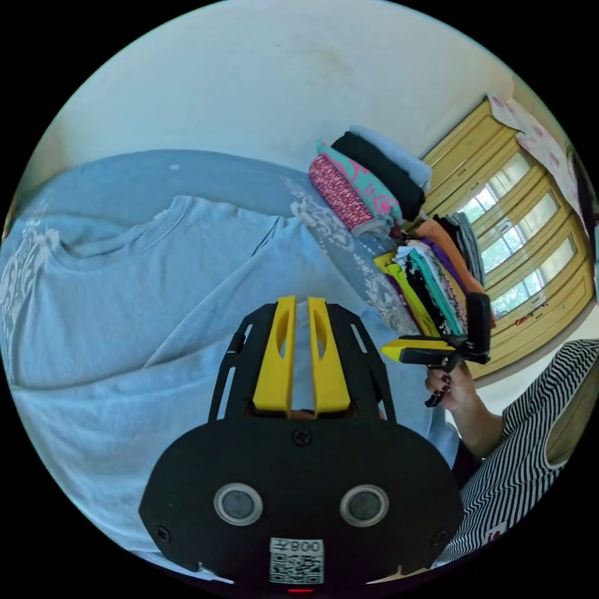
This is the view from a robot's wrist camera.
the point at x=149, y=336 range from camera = 21 cm
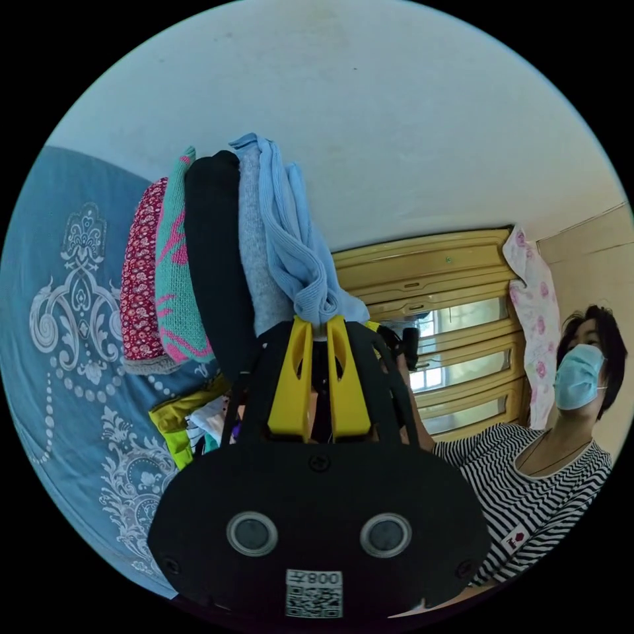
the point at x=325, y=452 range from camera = 5 cm
